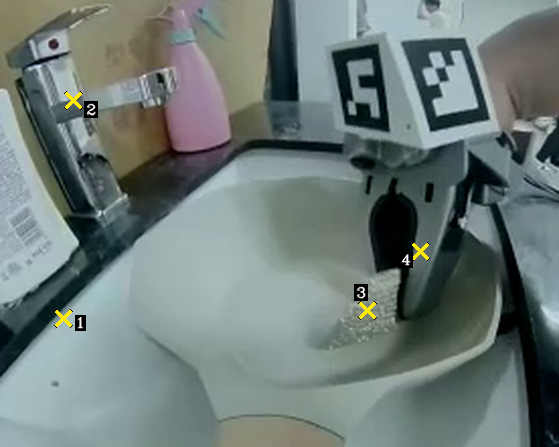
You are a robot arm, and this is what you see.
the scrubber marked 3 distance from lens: 21.4 centimetres
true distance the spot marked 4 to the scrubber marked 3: 5.6 centimetres
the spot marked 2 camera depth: 21.8 centimetres
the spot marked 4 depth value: 20.9 centimetres
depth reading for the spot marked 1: 19.4 centimetres
